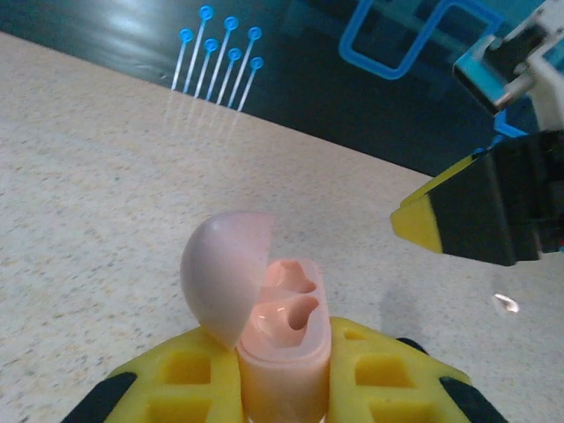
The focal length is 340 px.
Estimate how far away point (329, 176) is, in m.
0.546
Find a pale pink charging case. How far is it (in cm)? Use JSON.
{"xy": [265, 310], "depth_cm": 7.5}
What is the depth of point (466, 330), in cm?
40.8
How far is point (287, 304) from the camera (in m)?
0.077
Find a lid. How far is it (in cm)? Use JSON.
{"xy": [224, 264], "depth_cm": 6.5}
